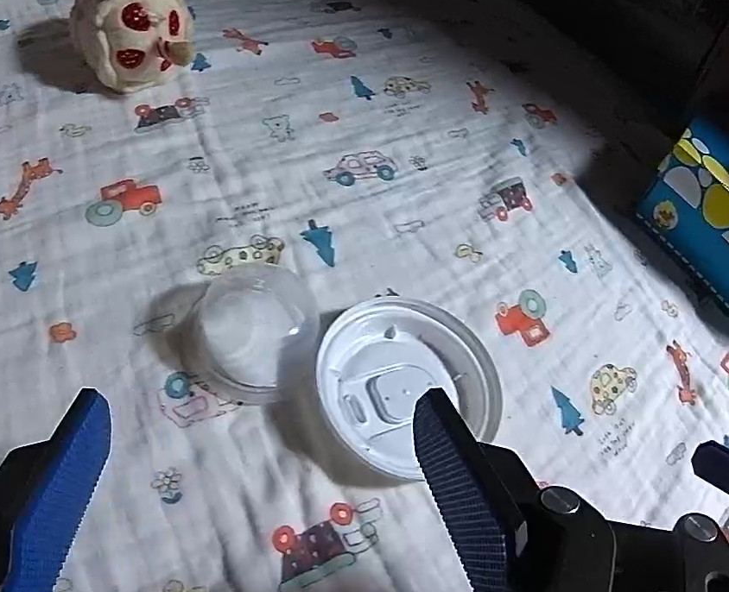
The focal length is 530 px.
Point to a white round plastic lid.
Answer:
(407, 391)

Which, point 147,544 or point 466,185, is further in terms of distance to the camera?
point 466,185

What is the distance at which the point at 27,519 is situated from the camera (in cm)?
6.6

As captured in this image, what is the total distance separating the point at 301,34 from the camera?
0.426 m

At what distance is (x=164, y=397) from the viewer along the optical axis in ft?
0.731

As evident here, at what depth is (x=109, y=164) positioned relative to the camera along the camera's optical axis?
0.288 metres

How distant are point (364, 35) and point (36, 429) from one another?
0.428 m

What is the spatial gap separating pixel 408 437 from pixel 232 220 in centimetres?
15.1

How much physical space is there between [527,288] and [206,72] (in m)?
0.277

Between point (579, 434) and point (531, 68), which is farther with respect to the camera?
point (531, 68)

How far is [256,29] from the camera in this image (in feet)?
1.376

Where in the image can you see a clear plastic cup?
(251, 335)

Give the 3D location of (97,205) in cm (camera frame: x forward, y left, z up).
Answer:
(26.7, 14.8, 5.0)

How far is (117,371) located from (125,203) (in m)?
0.104

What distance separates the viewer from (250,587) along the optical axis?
18.9 cm

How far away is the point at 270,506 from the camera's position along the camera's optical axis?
211 mm

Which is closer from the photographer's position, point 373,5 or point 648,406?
point 648,406

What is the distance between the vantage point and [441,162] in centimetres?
37.3

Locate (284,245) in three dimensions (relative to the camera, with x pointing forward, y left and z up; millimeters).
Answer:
(290, 44, 28)
